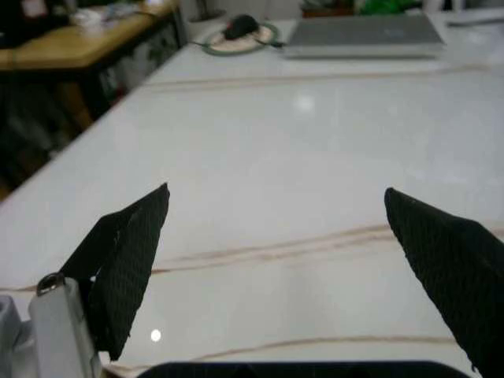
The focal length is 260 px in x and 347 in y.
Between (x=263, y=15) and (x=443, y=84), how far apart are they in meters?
2.192

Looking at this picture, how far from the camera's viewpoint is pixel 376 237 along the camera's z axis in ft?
0.826

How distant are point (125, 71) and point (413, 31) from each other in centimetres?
245.6

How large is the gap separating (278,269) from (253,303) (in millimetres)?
36

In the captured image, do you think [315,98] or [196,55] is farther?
[196,55]

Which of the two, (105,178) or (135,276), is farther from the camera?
(105,178)

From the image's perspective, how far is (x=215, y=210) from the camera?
0.991 feet

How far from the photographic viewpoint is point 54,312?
6.1 cm

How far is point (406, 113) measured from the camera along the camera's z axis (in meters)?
0.380

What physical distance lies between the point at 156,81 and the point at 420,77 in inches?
21.26

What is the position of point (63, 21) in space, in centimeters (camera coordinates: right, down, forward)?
(-103.0, -69.8, 137.5)

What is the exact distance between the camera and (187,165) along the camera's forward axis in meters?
0.368

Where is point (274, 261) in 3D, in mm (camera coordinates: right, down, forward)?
(23, 51, 250)

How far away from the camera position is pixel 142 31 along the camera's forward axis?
4.003ft

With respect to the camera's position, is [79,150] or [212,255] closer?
[212,255]

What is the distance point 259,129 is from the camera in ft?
1.322

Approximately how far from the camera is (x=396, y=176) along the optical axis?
30.0 centimetres
